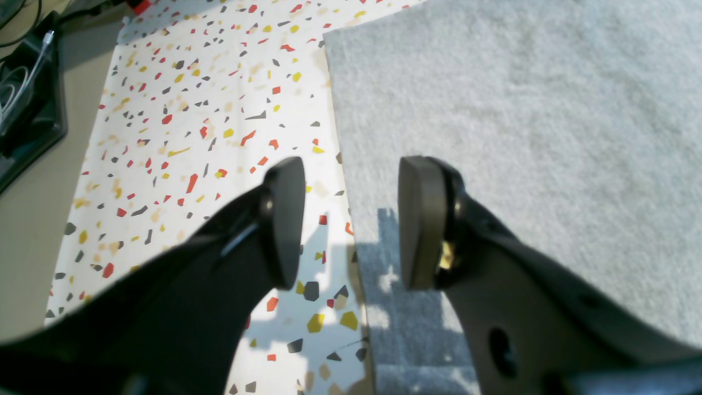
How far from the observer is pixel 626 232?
17.3 cm

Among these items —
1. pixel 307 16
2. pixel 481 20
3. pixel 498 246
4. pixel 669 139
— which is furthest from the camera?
pixel 307 16

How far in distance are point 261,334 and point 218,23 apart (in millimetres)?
373

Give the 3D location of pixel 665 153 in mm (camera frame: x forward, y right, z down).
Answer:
(181, 191, -27)

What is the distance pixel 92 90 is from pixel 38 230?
199 millimetres

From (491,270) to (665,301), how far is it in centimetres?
16.1

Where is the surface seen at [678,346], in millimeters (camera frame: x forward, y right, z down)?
(44, 49, 22)

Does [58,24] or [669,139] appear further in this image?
[58,24]

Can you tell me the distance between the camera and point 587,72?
218 millimetres

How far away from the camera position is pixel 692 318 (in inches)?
5.86

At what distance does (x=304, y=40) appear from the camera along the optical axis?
333 mm

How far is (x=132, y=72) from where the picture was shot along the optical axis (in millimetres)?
416

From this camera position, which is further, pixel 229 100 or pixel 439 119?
pixel 229 100

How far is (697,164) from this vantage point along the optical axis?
0.173m

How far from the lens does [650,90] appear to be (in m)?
0.199

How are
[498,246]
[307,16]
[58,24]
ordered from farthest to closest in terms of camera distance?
[58,24], [307,16], [498,246]

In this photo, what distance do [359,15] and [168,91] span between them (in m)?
0.240

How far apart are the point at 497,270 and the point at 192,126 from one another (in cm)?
34.8

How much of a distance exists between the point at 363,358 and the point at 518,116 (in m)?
0.201

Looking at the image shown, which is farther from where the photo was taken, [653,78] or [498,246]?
[653,78]

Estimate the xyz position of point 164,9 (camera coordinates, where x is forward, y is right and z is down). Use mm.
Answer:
(453, -266, -269)

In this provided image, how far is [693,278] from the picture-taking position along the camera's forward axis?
15.5 centimetres

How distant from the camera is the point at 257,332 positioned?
0.744 ft
